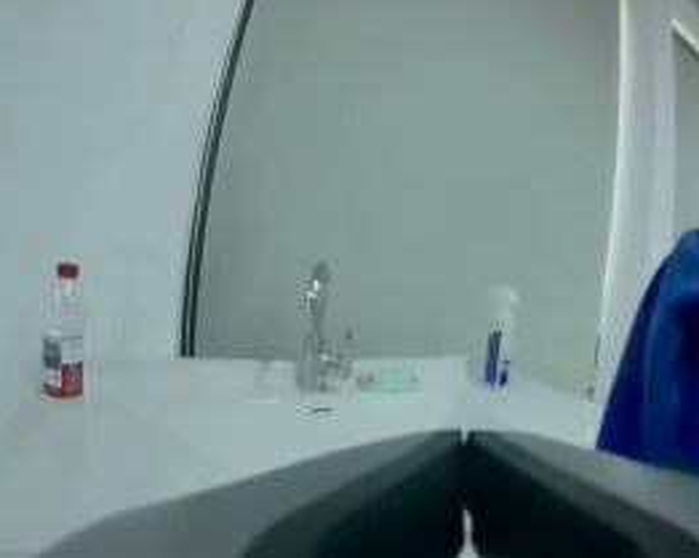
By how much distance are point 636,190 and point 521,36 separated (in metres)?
0.803

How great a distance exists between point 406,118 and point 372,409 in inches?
30.67

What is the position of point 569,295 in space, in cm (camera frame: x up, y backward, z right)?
(-7.7, -137.3, 82.6)

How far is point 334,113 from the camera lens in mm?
1008

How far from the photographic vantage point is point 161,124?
0.771 metres

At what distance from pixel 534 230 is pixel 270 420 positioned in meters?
1.062

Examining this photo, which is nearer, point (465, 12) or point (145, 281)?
point (145, 281)

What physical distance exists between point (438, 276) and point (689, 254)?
100.0cm

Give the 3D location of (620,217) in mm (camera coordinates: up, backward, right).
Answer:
(241, -1409, 1122)

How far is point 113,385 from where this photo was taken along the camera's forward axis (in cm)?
66.2

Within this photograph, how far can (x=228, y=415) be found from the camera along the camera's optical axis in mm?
634

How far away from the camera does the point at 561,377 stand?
1.408 meters

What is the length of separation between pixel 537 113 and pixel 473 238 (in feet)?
1.762

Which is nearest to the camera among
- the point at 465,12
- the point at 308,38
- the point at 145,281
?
the point at 145,281

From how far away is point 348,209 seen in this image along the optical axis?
1053 mm

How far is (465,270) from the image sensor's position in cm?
119.4

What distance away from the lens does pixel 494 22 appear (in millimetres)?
1124

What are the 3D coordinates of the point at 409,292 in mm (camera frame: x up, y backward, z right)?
(-40, -1140, 169)

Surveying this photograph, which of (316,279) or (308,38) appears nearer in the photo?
(316,279)

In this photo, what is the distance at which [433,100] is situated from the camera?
1.089 metres

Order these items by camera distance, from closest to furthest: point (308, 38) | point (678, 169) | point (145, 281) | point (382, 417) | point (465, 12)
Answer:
point (382, 417) < point (145, 281) < point (308, 38) < point (465, 12) < point (678, 169)

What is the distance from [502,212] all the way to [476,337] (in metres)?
0.420

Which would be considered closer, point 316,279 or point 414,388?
point 316,279
